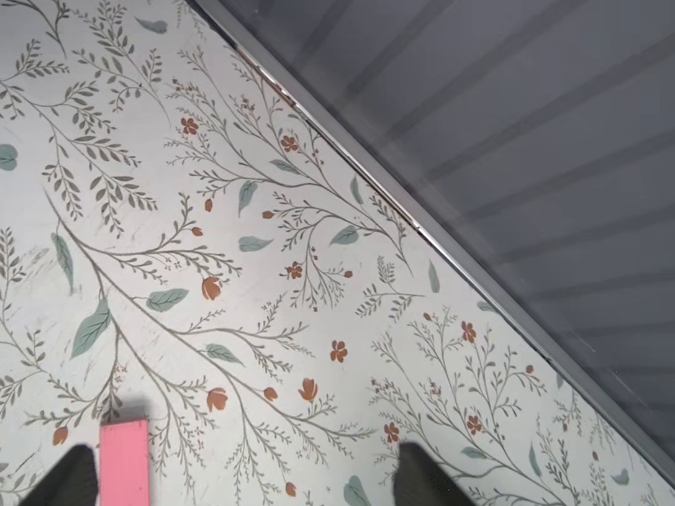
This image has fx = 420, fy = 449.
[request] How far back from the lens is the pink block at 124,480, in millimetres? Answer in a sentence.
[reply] The pink block at 124,480 appears at a camera distance of 232 mm.
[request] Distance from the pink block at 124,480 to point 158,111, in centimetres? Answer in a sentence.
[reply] Measured point to point, point 158,111 and the pink block at 124,480 are 24.7 cm apart.
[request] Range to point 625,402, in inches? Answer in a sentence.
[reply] Looking through the camera, point 625,402 is about 22.2 in away.
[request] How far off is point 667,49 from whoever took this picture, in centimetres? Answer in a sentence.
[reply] Point 667,49 lies at roughly 29.7 cm from the camera.
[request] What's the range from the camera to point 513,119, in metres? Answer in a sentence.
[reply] Point 513,119 appears at a camera distance of 0.368 m.
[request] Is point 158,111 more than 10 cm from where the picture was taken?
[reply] Yep.
